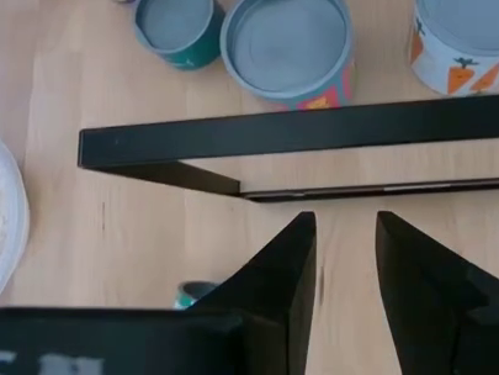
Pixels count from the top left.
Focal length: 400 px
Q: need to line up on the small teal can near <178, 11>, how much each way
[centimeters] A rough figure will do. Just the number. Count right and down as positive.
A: (-11, -6)
